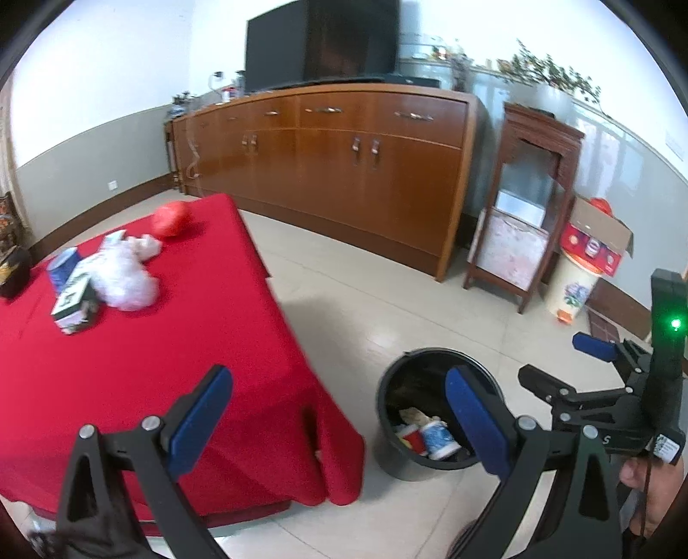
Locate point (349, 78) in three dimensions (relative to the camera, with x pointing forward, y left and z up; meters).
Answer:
(1.019, -0.072, 1.114)

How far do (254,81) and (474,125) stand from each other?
152.1cm

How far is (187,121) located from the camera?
1.496m

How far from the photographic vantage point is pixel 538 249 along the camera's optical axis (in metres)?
0.764

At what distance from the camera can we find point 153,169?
6.705ft

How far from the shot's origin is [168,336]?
208 millimetres

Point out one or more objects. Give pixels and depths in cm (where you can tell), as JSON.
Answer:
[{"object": "flowered white bin", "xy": [572, 288]}, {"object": "cardboard box", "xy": [598, 237]}, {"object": "red ball", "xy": [172, 218], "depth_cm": 33.2}, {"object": "dark wooden stand", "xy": [529, 207], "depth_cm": 82.8}, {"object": "red cloth", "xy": [151, 357], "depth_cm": 18.8}, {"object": "white crumpled bag", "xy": [125, 275], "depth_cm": 21.3}]

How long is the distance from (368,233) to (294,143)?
1.890 feet

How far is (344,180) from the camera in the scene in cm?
108.9

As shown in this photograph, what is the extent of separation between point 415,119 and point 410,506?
3.784 feet

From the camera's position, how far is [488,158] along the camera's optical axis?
39.14 inches

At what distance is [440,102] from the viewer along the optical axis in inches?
26.52

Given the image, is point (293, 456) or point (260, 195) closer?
point (293, 456)

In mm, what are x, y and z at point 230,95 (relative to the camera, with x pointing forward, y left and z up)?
(1512, 829, 1577)

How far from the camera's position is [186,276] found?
28.1 cm

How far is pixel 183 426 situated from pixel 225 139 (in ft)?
5.896

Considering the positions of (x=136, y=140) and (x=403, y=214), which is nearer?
(x=403, y=214)

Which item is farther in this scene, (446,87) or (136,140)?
(136,140)
